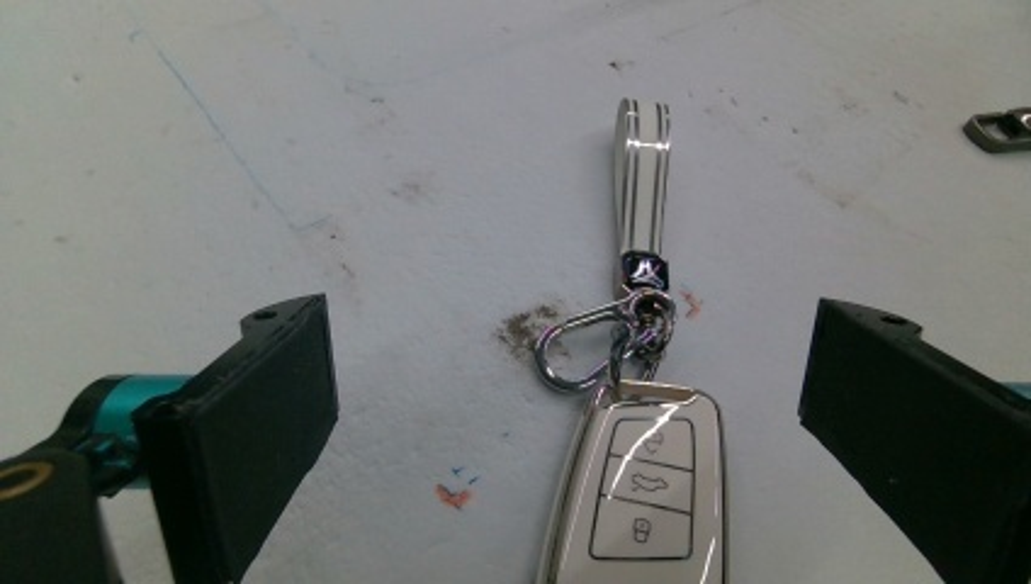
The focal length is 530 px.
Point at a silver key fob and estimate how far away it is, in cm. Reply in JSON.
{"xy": [638, 521], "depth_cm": 13.3}
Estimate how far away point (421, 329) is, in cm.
16.7
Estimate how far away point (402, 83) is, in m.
0.237
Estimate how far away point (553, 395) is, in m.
0.158
